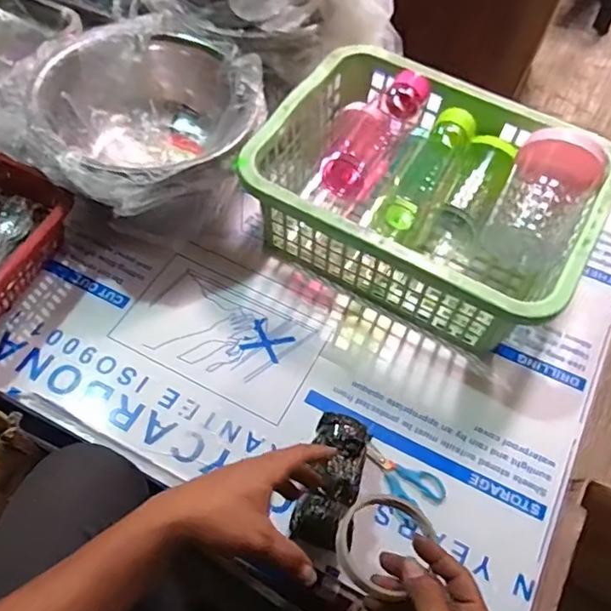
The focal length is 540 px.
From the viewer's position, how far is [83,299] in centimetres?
70.1

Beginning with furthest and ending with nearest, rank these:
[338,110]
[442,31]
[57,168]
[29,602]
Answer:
[442,31] > [338,110] > [57,168] > [29,602]

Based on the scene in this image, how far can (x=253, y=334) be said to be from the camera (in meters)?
0.699

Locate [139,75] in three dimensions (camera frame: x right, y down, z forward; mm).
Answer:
(-228, -305, 784)

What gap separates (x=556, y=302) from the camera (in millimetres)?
592

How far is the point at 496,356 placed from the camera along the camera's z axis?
69.8 centimetres

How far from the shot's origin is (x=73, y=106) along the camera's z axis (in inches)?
29.25

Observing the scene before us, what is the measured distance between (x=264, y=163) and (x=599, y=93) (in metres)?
1.420

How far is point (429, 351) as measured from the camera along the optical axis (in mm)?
710

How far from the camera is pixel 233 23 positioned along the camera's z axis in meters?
0.793

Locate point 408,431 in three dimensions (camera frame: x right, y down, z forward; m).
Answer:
(0.123, 0.156, 0.642)

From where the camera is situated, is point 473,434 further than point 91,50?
No

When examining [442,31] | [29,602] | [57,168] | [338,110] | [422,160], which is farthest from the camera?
[442,31]

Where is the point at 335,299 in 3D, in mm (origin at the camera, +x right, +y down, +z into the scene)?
(39, -2, 729)

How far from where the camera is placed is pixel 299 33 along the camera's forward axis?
779 mm

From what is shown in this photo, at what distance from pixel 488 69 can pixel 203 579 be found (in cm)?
136.5

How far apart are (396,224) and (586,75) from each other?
143.3 centimetres

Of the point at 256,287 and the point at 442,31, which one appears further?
the point at 442,31

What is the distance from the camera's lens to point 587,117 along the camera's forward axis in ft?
5.510

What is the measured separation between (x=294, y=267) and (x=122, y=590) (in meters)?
0.504

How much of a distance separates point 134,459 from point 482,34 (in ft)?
4.153

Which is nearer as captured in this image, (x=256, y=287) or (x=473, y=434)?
(x=473, y=434)

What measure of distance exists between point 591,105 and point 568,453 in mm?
1384
